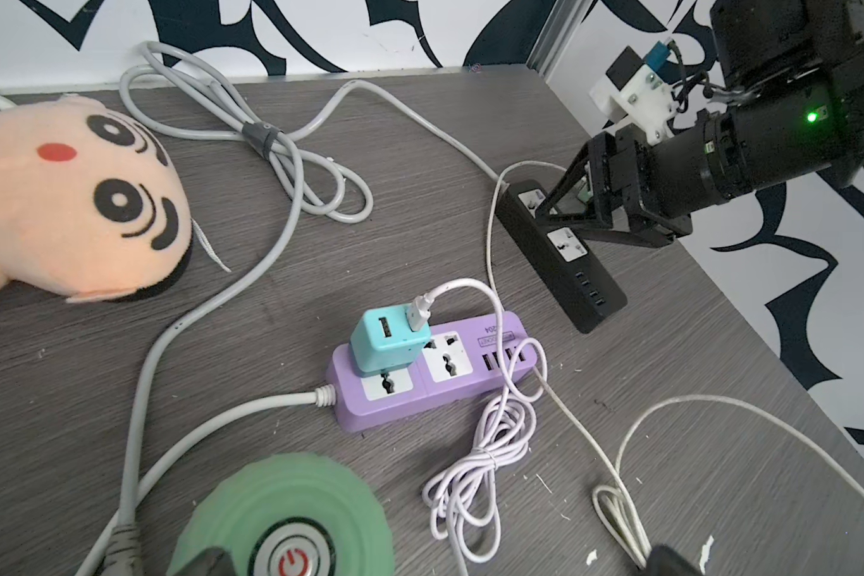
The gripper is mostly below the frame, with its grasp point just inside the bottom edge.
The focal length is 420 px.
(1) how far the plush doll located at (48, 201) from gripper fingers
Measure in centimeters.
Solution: 24.2 centimeters
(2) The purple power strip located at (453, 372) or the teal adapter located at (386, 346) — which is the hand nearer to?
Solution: The teal adapter
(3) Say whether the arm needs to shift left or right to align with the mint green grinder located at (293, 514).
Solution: Left
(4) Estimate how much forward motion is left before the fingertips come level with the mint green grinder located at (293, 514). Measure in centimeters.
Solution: 4.7 centimeters
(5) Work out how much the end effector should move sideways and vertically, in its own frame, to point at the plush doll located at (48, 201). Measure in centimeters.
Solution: Left 18.5 centimeters / up 4.9 centimeters
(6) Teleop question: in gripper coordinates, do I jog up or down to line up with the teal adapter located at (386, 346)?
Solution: Down
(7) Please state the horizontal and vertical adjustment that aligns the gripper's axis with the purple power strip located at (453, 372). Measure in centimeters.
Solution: Right 1.8 centimeters / down 7.4 centimeters
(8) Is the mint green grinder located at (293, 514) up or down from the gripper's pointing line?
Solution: Down
